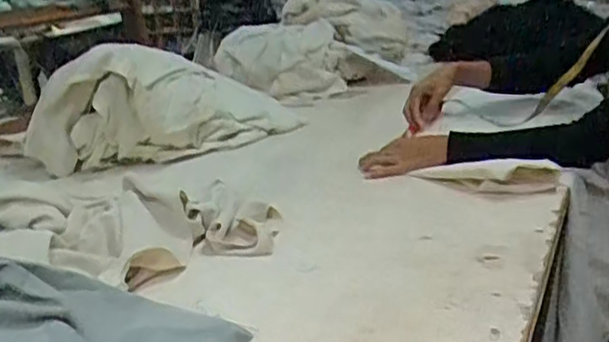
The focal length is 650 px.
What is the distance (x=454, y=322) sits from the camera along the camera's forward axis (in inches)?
23.81

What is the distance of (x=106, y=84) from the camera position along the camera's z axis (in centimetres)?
114.8

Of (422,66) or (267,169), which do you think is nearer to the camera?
(267,169)

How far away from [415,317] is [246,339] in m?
0.160

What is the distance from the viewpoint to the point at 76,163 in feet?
3.991

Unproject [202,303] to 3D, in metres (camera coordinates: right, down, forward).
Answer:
(-0.110, 0.142, 0.695)

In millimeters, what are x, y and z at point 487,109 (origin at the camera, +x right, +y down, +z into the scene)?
(339, -115, 1199)

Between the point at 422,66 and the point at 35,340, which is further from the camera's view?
the point at 422,66

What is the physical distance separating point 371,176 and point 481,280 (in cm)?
38.1

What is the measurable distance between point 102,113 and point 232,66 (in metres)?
0.640

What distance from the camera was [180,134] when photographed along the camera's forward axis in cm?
120.8

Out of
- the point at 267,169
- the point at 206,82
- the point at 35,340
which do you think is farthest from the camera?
the point at 206,82

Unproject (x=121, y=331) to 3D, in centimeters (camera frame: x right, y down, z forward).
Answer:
(-16.3, 14.3, 57.6)

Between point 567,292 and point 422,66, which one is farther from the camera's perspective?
point 422,66

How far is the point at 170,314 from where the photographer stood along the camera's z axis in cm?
61.1

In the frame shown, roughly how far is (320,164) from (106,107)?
1.291 ft

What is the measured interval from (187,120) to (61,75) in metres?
0.241

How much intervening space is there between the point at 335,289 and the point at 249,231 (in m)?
0.201

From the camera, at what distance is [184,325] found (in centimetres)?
58.7

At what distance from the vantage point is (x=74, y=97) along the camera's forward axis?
3.849ft

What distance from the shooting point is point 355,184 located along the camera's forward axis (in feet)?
3.388

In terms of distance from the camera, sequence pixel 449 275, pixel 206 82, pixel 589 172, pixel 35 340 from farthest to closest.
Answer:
pixel 206 82, pixel 589 172, pixel 449 275, pixel 35 340

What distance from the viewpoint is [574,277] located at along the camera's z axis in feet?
3.090
